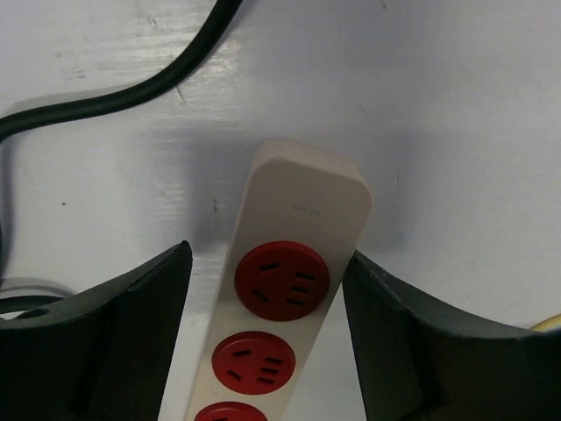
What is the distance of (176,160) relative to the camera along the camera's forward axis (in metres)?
0.144

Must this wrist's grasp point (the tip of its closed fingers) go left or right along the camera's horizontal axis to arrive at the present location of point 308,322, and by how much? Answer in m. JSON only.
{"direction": "right", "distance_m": 0.018}

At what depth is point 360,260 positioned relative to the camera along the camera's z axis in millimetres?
124

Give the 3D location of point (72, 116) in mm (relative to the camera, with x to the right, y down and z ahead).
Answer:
(-79, -37, 129)

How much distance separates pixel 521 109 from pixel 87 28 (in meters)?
0.170

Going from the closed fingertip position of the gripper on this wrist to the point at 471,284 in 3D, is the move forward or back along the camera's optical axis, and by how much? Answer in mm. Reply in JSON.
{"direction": "forward", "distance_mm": 23}

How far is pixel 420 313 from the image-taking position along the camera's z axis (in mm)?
79

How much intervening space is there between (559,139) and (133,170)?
0.180m

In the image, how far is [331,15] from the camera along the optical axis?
0.122 m

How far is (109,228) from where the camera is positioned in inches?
6.16

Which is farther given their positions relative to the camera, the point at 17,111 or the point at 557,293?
the point at 557,293

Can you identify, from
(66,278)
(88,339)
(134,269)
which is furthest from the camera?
(66,278)

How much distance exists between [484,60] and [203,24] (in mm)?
105

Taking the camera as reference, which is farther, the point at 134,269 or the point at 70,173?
the point at 70,173

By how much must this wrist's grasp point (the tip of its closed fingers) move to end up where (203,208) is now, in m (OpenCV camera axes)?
(-0.028, -0.020, 0.004)

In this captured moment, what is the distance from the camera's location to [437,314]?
0.079 meters

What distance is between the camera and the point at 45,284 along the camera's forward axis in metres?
0.169

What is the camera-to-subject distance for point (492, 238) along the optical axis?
0.530 ft

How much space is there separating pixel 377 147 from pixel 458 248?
67mm

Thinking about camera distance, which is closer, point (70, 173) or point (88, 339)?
point (88, 339)

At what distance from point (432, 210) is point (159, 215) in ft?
0.404

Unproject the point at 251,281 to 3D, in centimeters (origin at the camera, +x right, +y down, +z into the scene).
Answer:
(-1.1, 2.6, 13.0)

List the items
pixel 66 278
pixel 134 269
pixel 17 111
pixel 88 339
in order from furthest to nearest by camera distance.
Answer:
1. pixel 66 278
2. pixel 17 111
3. pixel 134 269
4. pixel 88 339

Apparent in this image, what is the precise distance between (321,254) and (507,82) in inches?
3.91

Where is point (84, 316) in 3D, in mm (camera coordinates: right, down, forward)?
(-42, 22, 73)

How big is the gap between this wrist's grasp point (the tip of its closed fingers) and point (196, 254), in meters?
0.036

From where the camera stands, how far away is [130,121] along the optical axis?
136mm
